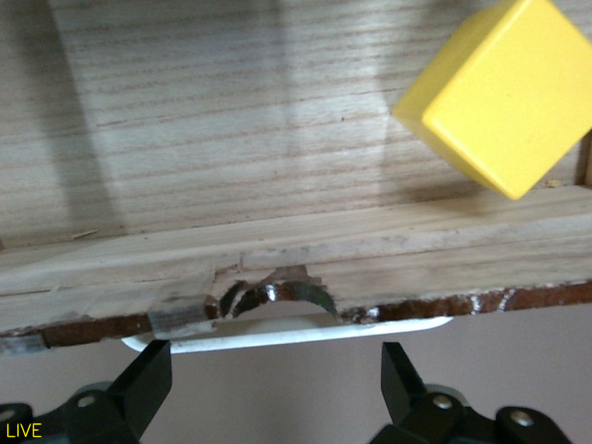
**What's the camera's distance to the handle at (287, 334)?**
The camera is 171 mm from the handle at (287, 334).

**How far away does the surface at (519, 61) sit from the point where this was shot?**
114 mm from the camera.

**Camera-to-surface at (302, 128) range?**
I'd estimate 168 mm.

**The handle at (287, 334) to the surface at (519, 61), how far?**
Straight line: 141 mm.

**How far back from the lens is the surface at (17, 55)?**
It's about 159 mm away.

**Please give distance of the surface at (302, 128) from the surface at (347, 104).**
I get 23 mm.

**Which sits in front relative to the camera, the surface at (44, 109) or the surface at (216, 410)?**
The surface at (44, 109) is the nearer one.

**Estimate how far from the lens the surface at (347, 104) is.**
Somewhere near 165 mm.

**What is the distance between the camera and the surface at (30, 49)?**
Depth: 158 mm.

